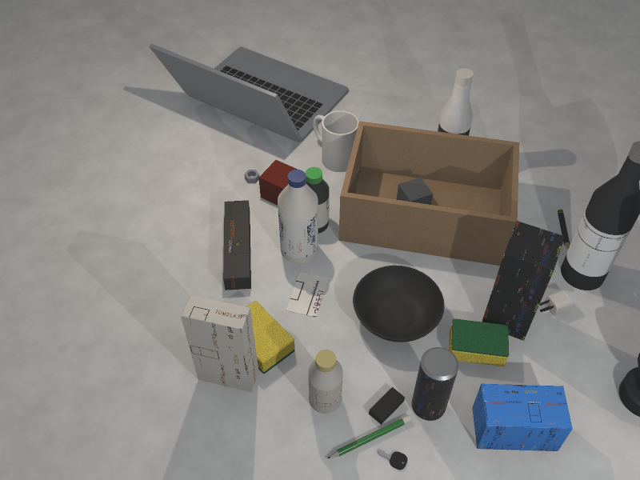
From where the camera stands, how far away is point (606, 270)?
1.175 metres

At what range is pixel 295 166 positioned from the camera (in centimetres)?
141.4

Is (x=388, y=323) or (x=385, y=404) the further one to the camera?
(x=388, y=323)

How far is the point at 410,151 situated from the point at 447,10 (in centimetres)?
62.8

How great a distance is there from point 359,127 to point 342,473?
0.629 metres

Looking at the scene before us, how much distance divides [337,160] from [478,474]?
2.140 feet

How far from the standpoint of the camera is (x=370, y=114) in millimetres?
1519

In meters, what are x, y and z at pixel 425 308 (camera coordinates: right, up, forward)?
(0.179, -0.116, 1.179)

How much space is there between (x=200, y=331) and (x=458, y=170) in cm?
63.2

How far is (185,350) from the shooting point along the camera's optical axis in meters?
1.137

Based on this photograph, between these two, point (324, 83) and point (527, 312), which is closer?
point (527, 312)

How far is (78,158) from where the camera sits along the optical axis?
142.8 cm

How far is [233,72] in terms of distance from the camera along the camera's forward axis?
1.592 metres

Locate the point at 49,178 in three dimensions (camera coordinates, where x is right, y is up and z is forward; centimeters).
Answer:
(-54.2, 12.4, 139.1)

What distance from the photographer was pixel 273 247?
4.188ft

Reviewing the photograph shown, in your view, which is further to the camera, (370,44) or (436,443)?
(370,44)

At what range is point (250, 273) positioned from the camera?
1.229 meters
